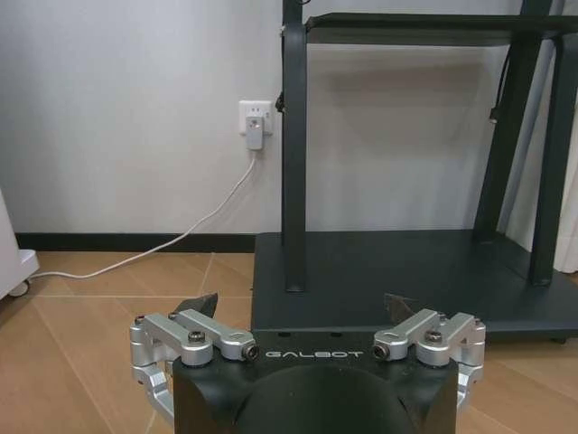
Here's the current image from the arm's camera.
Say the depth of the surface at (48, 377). 24 in
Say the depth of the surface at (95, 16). 33 in
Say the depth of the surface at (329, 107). 36 in
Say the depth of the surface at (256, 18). 33 in
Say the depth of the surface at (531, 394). 23 in
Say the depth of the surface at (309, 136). 37 in
